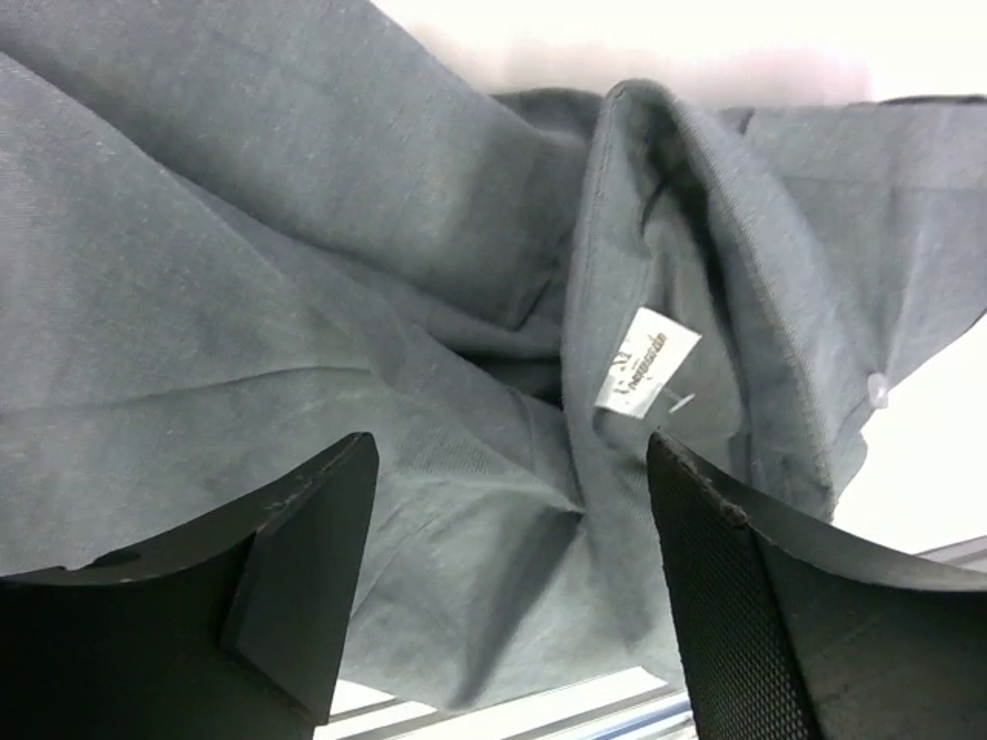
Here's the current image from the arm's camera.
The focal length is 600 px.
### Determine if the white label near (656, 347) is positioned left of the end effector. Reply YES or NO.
NO.

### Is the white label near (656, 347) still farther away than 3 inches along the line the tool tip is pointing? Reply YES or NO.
NO.

